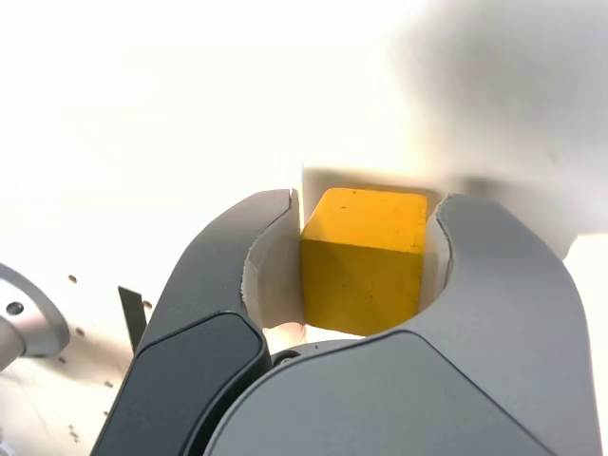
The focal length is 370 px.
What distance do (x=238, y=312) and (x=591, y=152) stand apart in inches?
5.20

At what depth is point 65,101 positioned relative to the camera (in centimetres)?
18.7

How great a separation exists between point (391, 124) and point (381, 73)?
0.019m

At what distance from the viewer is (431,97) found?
0.133 m

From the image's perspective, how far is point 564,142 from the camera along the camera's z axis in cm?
12.8

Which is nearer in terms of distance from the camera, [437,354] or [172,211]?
[437,354]

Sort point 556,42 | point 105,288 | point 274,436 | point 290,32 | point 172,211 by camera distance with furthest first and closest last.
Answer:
point 105,288
point 172,211
point 290,32
point 556,42
point 274,436

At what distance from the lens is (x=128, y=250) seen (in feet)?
0.770

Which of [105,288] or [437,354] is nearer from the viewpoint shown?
[437,354]

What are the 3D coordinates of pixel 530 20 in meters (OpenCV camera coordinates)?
(0.071, -0.064, 0.113)

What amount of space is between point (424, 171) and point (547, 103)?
46 mm

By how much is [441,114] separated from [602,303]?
0.354 ft

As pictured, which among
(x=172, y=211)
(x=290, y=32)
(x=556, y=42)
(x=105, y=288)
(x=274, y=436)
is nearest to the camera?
(x=274, y=436)

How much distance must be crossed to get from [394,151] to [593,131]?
0.216ft

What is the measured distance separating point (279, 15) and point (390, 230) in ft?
0.289

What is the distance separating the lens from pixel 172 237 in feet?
0.707

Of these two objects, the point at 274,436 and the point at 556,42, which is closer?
the point at 274,436

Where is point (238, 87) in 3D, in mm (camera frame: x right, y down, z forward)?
(-26, -59, 155)

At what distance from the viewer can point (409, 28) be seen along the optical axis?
0.124m

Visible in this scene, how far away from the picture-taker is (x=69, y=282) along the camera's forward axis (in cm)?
27.7

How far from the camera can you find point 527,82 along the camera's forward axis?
12.2cm

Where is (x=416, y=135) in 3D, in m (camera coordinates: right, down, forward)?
(0.044, -0.036, 0.142)

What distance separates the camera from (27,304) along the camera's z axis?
0.290 m
